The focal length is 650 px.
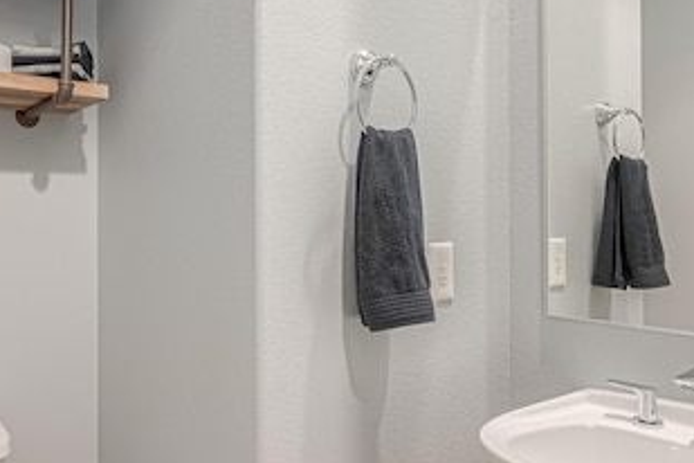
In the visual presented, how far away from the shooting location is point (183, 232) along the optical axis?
4.26 feet

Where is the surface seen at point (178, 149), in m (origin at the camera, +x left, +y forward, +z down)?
(0.34, 1.30, -0.17)

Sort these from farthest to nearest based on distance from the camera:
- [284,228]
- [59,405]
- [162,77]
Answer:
[59,405], [162,77], [284,228]

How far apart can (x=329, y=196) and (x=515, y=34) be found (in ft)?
2.10

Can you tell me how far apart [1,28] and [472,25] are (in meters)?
1.10

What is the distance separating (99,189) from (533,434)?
45.5 inches

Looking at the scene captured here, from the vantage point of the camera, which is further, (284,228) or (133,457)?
(133,457)

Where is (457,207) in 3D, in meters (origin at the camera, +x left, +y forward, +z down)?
(-0.23, 1.43, -0.05)

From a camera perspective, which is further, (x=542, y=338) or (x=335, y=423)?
(x=542, y=338)

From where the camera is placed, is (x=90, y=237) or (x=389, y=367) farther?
(x=90, y=237)

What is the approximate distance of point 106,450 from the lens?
1.64 metres

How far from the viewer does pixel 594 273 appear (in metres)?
1.40

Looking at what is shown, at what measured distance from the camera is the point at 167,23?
132 centimetres

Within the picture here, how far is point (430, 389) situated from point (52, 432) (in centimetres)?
95

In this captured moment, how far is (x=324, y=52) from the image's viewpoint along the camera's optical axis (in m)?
1.17

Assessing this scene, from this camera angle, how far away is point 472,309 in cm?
147

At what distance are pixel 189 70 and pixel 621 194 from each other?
35.2 inches

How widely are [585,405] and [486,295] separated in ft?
0.99

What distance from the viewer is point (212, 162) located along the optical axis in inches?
47.0

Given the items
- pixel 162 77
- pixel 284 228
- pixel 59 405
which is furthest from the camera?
pixel 59 405

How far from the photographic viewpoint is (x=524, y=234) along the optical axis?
150cm

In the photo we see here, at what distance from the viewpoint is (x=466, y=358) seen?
146 cm

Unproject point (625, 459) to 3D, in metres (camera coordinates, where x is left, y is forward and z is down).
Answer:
(-0.47, 1.19, 0.39)
